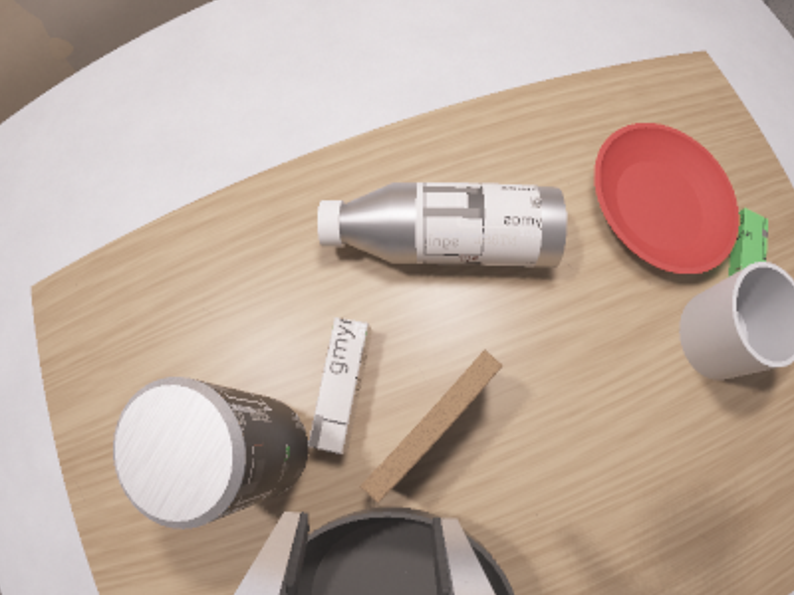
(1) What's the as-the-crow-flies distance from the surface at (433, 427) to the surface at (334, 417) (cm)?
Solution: approx. 7.1 cm
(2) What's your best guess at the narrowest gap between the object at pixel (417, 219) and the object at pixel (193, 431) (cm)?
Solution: approx. 9.9 cm
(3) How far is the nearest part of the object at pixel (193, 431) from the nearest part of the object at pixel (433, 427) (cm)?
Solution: approx. 4.2 cm
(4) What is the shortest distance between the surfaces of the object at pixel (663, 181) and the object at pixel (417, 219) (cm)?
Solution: approx. 3.3 cm
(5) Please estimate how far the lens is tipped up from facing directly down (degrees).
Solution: approx. 16°
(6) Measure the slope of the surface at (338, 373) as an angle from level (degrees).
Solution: approx. 0°
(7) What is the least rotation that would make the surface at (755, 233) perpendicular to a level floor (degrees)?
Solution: approx. 89°
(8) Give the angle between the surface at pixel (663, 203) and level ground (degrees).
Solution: approx. 0°
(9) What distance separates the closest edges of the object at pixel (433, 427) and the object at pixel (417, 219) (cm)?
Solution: approx. 5.9 cm
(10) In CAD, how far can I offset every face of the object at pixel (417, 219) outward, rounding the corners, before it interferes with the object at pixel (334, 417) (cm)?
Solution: approx. 4.0 cm
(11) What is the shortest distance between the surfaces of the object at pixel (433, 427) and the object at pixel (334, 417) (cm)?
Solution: approx. 2.1 cm
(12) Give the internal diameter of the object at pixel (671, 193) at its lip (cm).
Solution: approx. 11.0 cm
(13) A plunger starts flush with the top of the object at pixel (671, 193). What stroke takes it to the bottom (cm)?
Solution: approx. 1.8 cm
